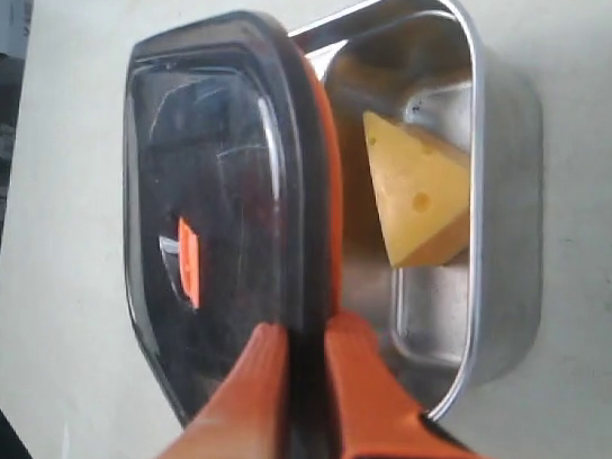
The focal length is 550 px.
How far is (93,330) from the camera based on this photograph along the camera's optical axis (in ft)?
1.729

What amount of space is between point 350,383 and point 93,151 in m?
0.545

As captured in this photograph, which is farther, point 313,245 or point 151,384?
point 151,384

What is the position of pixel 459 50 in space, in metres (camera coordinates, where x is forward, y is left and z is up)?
(0.203, -0.056, 0.065)

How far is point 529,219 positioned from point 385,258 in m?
0.060

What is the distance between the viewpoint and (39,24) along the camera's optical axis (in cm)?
78.8

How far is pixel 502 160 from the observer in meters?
0.182

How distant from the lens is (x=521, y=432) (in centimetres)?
20.6

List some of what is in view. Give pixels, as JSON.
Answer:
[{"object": "lid", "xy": [217, 182]}, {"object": "box", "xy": [503, 192]}]

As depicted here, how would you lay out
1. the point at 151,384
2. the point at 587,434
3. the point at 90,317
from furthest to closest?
the point at 90,317 → the point at 151,384 → the point at 587,434

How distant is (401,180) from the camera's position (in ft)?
0.681

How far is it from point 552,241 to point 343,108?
9.3 centimetres

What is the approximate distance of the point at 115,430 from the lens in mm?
472

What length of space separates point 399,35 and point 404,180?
0.170 feet

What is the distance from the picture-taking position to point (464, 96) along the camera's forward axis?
22.3 cm

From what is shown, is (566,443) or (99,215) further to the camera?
(99,215)

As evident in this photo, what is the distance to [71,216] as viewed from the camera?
0.606 metres

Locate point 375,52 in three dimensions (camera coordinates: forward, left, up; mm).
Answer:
(211, -27, 66)
